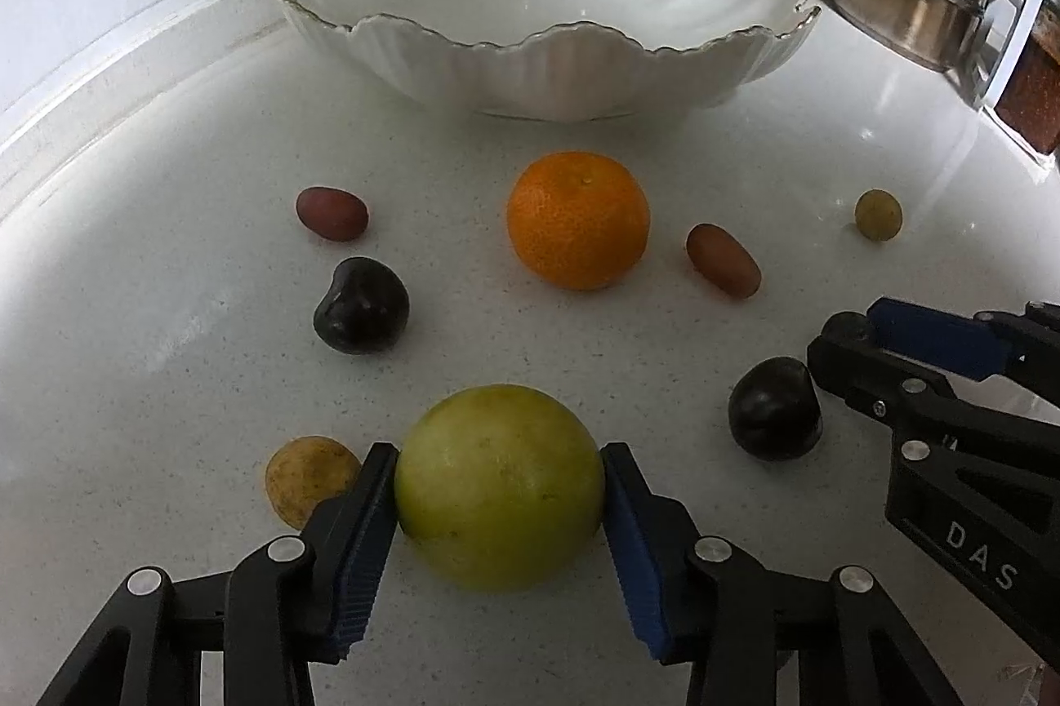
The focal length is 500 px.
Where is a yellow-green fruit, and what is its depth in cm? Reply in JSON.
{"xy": [501, 473], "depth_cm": 8.8}
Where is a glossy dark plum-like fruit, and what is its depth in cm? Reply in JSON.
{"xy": [361, 315], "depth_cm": 13.8}
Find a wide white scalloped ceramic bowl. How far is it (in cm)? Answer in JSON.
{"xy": [533, 6], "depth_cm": 27.0}
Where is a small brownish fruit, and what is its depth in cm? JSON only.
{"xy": [719, 256], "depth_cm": 15.3}
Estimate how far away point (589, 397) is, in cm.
14.3
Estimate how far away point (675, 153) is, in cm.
20.0
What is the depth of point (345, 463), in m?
0.117
